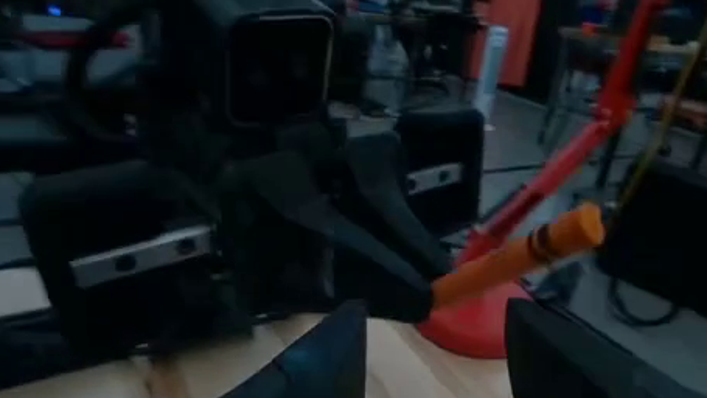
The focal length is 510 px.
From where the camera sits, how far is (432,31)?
4.66 meters

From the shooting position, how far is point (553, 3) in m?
4.67

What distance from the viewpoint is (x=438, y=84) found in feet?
15.93

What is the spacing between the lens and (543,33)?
189.74 inches

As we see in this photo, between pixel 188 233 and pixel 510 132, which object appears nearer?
pixel 188 233

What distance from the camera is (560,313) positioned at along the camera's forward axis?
54.8 centimetres

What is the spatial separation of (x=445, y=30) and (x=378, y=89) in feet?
2.63

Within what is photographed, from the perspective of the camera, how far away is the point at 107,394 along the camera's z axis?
1.343 ft

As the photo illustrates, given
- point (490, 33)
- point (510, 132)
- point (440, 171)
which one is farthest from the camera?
point (510, 132)

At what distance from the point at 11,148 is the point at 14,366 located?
0.42 meters

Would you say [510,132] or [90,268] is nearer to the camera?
[90,268]

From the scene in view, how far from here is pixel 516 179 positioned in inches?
136.36

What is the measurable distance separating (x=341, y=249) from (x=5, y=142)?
2.373ft

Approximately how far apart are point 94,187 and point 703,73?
2853mm

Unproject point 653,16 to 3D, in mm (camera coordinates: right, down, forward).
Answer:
(296, -180, 487)

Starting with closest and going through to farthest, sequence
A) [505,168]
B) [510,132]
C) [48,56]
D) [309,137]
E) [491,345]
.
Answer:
[309,137], [491,345], [48,56], [505,168], [510,132]

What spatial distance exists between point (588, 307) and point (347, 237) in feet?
7.09

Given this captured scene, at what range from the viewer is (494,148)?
156.99 inches

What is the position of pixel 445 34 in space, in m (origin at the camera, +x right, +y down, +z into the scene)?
(0.846, -1.489, 4.664)

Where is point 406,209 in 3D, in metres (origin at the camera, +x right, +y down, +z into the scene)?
(0.018, 0.004, 0.173)

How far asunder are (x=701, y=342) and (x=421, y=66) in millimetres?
3512

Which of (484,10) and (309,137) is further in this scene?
(484,10)

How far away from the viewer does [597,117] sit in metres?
0.54
